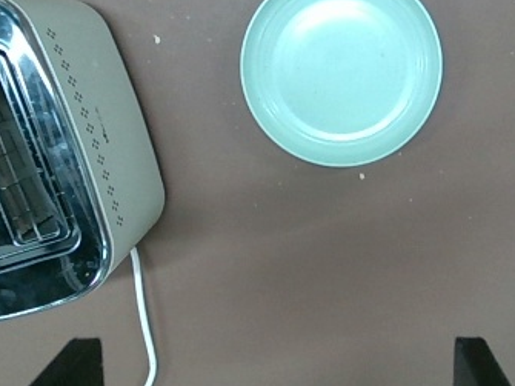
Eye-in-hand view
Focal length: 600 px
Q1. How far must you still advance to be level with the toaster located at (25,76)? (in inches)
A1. 10.8

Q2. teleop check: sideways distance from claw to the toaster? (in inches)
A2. left by 8.0

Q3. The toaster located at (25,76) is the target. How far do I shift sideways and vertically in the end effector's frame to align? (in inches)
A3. left by 8.0, up by 2.9

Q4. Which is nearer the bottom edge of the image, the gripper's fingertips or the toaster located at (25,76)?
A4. the gripper's fingertips

